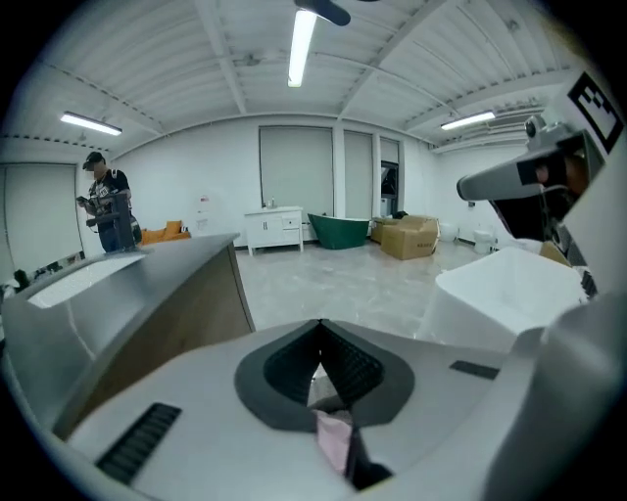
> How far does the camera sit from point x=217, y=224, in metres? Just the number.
2.643
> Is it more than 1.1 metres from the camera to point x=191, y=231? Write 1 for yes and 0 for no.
1
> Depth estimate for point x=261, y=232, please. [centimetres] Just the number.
242.8
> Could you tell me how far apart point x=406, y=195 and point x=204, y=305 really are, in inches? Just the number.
167.9
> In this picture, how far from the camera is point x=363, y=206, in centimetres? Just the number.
335.5
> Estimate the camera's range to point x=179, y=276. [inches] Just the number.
5.6
